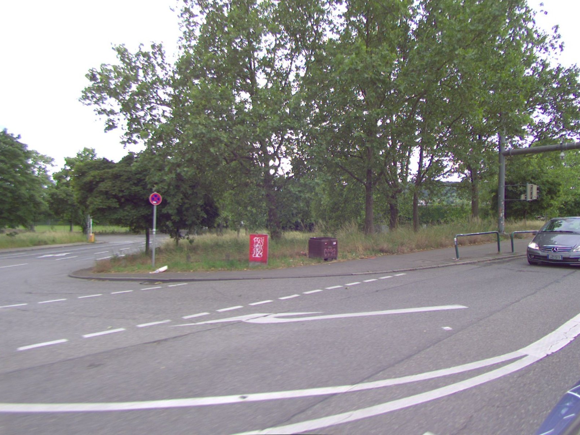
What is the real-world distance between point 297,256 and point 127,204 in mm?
8452

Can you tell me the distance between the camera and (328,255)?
40.8ft

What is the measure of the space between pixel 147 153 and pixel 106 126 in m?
3.46

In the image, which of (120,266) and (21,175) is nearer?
(120,266)

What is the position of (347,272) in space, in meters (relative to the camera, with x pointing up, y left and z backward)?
(-1.53, -1.66, -10.37)

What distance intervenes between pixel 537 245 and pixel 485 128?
1056cm

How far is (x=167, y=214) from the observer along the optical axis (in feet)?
54.8

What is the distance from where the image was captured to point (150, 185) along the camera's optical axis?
15.0 meters

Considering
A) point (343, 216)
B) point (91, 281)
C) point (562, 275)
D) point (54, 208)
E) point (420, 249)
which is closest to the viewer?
point (562, 275)

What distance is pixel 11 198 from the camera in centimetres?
3500

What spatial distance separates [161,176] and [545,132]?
85.3 ft

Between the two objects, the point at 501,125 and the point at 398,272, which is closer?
the point at 398,272

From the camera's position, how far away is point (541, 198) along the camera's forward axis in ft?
88.3

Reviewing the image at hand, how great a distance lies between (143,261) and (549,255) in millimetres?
14093

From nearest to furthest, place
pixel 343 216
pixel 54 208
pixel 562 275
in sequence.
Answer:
pixel 562 275
pixel 343 216
pixel 54 208

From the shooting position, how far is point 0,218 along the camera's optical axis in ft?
112

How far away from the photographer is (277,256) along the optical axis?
12.6m

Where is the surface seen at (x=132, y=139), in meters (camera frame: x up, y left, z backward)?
(3.42, 7.21, -16.43)

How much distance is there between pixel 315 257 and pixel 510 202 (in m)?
22.8

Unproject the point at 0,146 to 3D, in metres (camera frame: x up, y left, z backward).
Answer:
(6.47, 27.41, -34.05)

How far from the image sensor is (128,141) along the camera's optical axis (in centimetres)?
1604

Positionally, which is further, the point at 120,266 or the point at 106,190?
the point at 106,190

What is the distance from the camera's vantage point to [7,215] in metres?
34.9
